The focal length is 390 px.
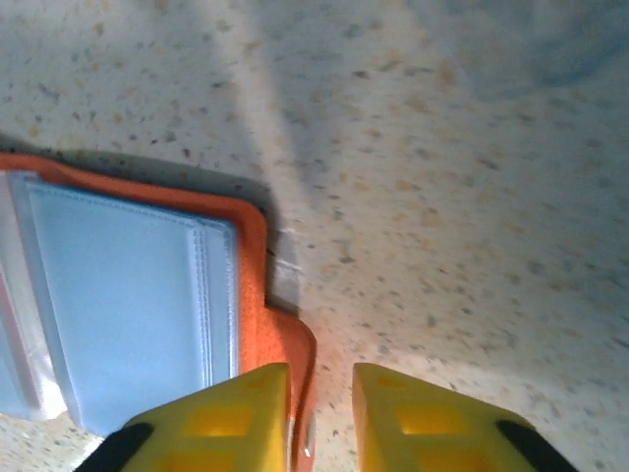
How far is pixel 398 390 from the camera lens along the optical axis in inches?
2.96

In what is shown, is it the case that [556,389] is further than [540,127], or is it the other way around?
[556,389]

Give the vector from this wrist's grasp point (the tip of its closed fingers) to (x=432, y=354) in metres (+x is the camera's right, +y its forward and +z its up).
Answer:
(0.029, 0.007, 0.005)

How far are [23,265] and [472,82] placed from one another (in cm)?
13.1

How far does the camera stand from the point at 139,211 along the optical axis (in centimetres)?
9.4

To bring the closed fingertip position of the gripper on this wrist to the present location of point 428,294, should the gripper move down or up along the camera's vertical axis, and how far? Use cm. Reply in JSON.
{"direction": "up", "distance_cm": 2.1}

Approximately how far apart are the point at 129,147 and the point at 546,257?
0.105 meters

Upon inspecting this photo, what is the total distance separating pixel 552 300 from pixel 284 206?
0.065m

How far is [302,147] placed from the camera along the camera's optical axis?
0.289 ft

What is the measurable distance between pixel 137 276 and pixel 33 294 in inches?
1.74

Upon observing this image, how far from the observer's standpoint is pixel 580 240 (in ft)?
0.260

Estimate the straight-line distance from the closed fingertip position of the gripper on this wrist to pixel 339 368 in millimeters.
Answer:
18

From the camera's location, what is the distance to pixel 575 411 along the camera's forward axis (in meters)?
0.095

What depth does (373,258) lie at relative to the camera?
0.094m

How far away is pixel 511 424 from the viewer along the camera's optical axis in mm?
62

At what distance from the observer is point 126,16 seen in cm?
8.8

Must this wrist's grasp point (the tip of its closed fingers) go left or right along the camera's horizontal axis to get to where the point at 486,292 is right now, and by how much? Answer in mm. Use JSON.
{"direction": "right", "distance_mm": 38}

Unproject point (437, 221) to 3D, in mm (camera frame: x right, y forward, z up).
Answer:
(27, 86, 4)

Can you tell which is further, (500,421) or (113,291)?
(113,291)

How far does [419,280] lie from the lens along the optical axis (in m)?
0.093

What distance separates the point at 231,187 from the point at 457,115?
0.055 metres

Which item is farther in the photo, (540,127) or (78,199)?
(78,199)

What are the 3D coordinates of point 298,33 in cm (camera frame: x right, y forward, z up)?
(-0.4, 7.9, 4.3)

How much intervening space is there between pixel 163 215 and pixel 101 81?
0.038m

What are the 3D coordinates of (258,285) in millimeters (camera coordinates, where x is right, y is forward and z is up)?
(-15, 101, -12)
